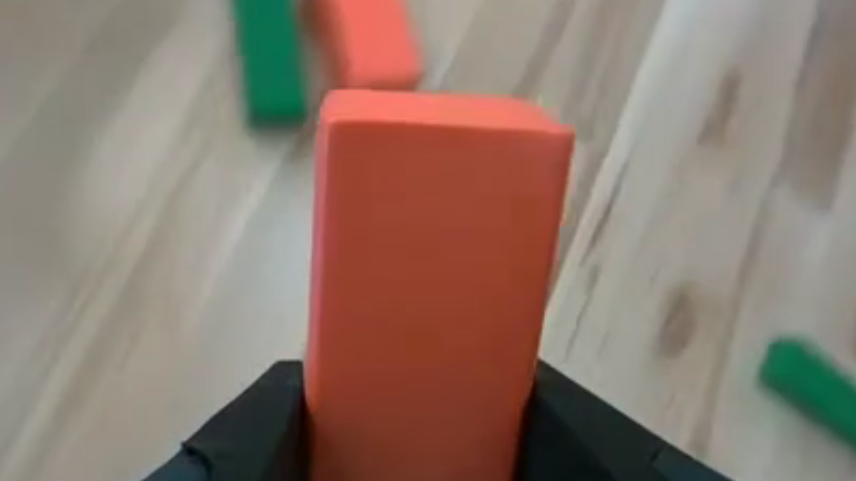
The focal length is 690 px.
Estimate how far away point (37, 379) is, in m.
0.237
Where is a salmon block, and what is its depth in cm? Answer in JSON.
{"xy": [445, 165], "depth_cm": 7.9}
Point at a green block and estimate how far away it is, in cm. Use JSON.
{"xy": [799, 373], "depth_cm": 31.7}
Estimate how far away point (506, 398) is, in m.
0.088
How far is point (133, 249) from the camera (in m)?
0.255
